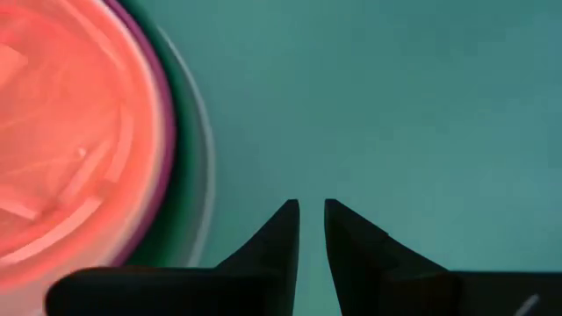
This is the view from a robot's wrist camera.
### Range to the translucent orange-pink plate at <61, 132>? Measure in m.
Depth: 0.152 metres.

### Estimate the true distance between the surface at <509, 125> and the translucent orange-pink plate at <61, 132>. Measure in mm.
It's about 435 millimetres.

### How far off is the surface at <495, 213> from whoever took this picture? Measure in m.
I'd estimate 0.305 metres.

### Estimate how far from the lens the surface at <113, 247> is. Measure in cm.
15.2 centimetres.

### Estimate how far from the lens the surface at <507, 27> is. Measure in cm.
Around 36.5 centimetres.

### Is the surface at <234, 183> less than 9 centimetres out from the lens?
no

